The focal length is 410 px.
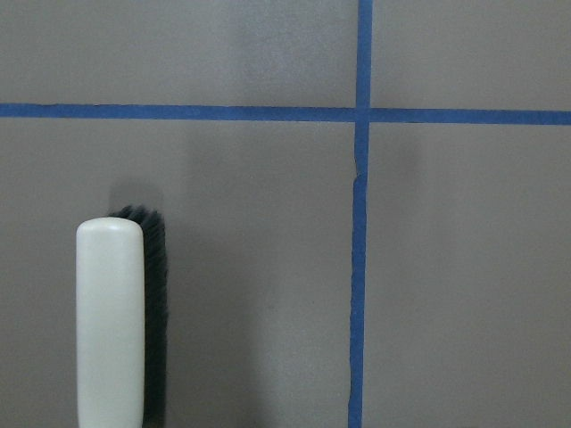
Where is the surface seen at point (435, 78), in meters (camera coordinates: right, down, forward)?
(0.106, -0.095, 0.292)

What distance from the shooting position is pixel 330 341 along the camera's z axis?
0.977 feet

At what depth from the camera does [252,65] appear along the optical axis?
29.3cm

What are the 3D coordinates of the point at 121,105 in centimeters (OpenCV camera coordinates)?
(-11.8, -7.7, 29.5)

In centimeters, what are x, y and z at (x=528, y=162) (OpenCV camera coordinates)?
(17.2, -3.6, 29.3)

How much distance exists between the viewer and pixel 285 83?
293 mm

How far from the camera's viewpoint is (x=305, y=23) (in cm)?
29.2

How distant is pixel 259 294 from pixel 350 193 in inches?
3.87

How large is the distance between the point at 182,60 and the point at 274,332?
0.675 ft

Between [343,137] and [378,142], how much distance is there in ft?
0.082

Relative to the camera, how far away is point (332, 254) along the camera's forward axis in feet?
0.972

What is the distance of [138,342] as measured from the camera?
0.828 feet

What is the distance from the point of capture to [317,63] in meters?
0.293

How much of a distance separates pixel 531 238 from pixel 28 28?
1.280 feet

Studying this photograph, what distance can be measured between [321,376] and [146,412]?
0.131m

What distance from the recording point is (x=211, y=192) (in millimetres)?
296

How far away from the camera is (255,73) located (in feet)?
0.963

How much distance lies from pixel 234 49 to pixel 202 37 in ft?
0.078
